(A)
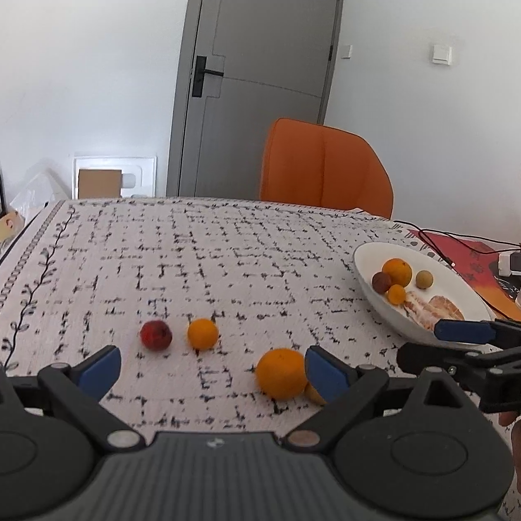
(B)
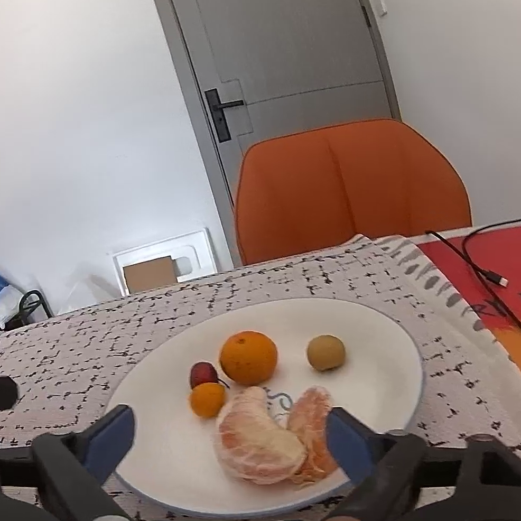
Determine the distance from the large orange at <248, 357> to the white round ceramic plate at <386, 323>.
Straight line: 3.9 inches.
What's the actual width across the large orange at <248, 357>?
Approximately 1.7 inches.
